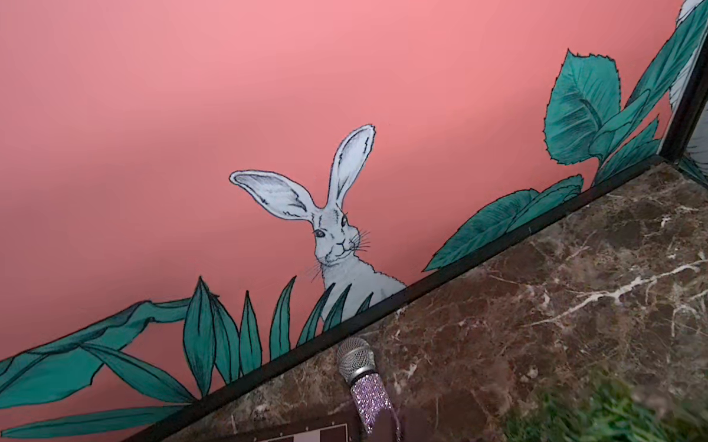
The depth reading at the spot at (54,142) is 354 mm.
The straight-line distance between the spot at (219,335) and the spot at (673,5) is 776 mm.
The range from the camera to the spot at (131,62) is 339 mm.
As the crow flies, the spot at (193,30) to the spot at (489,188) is 445 mm.
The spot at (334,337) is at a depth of 627 mm.
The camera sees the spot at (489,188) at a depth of 602 mm.
